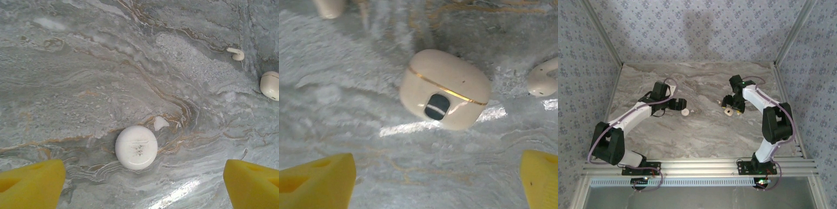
left/right distance from the fingertips to the stemmed earbud @ column 546, row 78
Round it. Use a full sentence.
=> The side offset from the fingertips to the stemmed earbud @ column 546, row 78 works out to 6 cm to the right.
